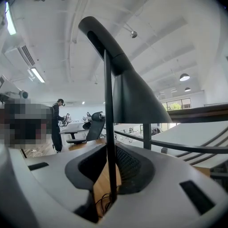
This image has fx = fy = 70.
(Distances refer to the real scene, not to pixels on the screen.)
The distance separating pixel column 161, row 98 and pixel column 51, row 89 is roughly nine hundred forty-nine centimetres.
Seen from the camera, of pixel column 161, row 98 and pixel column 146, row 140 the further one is pixel column 161, row 98.
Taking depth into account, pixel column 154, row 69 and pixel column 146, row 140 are four hundred ninety-five centimetres apart.
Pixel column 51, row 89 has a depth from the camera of three hundred fifty-two centimetres.
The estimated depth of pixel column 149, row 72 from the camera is three hundred ninety-seven centimetres.
